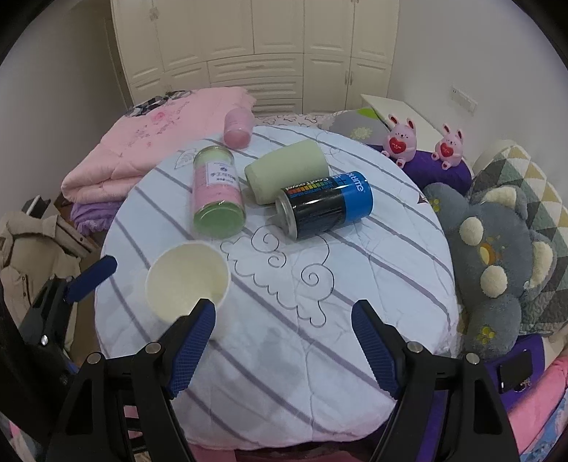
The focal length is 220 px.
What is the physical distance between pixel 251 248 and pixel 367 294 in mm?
150

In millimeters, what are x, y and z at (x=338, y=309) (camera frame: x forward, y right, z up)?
(224, 58, -83)

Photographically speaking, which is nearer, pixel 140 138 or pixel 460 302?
pixel 460 302

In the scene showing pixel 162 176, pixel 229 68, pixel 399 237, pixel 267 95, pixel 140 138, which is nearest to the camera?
pixel 399 237

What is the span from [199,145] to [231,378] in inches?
17.30

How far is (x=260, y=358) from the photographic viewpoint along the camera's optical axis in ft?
0.632

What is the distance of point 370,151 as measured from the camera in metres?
0.414

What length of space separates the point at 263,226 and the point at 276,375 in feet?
0.604

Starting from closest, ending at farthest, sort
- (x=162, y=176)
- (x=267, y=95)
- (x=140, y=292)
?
(x=140, y=292)
(x=162, y=176)
(x=267, y=95)

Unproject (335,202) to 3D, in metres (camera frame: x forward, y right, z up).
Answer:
(0.252, 0.059, 0.033)

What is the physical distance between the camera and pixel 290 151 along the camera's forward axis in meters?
0.292

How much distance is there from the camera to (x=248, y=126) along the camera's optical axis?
40.1 cm

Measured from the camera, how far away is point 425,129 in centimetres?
110.0

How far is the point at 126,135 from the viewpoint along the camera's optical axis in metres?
0.885

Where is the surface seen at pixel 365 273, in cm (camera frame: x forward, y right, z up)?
(25.0, 9.6, -5.0)

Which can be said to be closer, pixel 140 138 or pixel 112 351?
pixel 112 351

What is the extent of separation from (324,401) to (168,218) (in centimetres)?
31.4

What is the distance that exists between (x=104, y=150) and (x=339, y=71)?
5.982 ft

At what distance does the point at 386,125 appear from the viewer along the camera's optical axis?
1.121 m

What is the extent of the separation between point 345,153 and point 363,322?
37.3 cm

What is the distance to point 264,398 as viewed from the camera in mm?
166

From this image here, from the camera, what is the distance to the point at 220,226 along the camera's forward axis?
269mm

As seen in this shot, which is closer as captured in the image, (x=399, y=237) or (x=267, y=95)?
(x=399, y=237)
